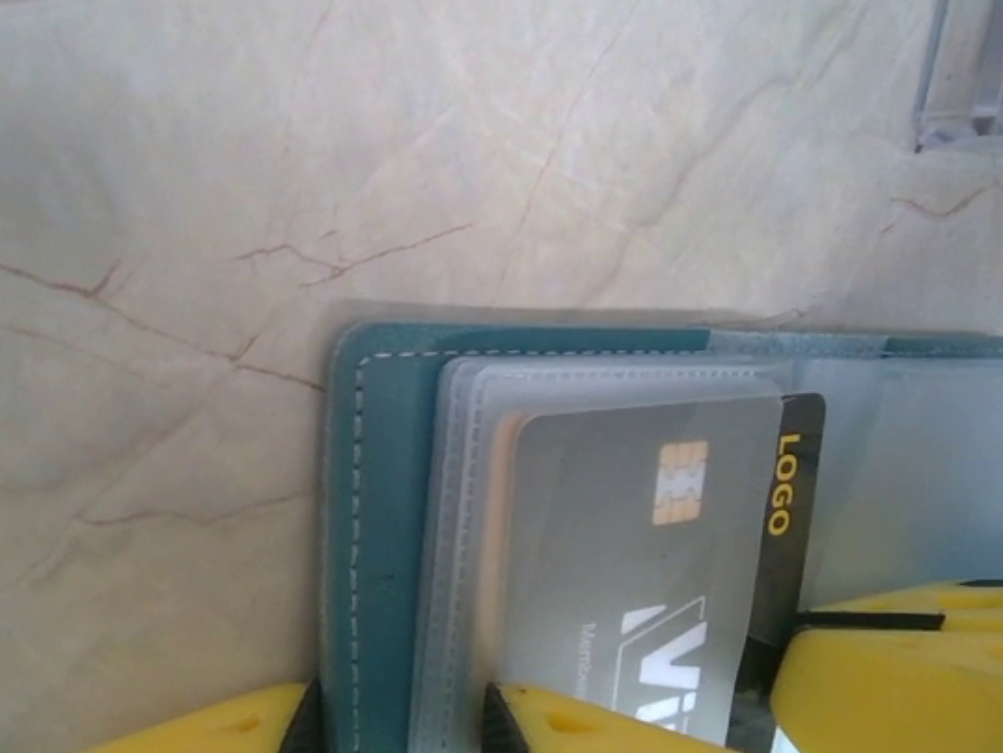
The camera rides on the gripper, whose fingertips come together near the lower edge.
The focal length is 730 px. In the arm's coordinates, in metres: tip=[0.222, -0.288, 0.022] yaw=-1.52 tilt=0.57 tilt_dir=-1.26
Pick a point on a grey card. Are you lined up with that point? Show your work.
Grey card: at (638, 500)
Where the gripper would land: (403, 722)
Gap right in the image ≈ 0.033 m
Gap up in the image ≈ 0.025 m
Image right, in the arm's axes = (cos(yaw), sin(yaw)) = (cos(-1.52), sin(-1.52)) = (0.051, -0.999)
Image up, in the arm's axes = (-sin(yaw), cos(yaw)) = (0.999, 0.051)
Move = gap right × image right + gap up × image up = 0.033 × (0.051, -0.999) + 0.025 × (0.999, 0.051) = (0.027, -0.032) m
Goal = tip + move = (0.222, -0.288) + (0.027, -0.032) = (0.249, -0.320) m
Length of the move = √(0.027² + (-0.032)²) = 0.042 m
Lined up (within 0.02 m)? 0.042 ≥ 0.02, so no
